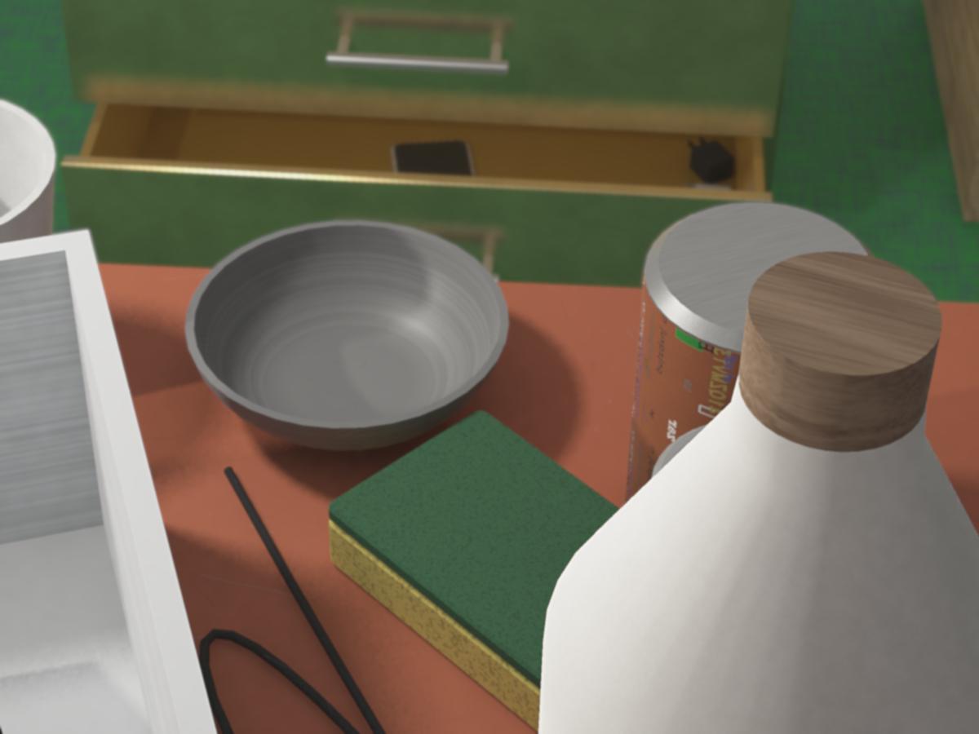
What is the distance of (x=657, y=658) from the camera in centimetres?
36.0

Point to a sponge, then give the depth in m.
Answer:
(471, 548), 0.692 m

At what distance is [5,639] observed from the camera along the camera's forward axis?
690 mm

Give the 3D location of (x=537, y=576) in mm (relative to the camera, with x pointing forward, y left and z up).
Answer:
(683, -15, -66)

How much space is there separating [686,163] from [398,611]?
1.37 m

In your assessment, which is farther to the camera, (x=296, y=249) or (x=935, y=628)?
(x=296, y=249)

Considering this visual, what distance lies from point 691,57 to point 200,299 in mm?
1017

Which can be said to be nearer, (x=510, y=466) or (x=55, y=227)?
(x=510, y=466)

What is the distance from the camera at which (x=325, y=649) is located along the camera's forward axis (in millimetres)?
691

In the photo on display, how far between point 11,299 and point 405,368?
0.578ft

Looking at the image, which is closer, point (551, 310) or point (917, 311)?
point (917, 311)

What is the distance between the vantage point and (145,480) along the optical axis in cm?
57.8

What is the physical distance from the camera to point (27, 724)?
0.66 meters

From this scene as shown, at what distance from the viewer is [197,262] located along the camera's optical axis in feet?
5.98

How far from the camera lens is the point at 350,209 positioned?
1.77m

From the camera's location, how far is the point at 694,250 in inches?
26.54

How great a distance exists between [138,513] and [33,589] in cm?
15.2

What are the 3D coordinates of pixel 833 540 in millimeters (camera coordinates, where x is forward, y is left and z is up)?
(344, -54, -27)
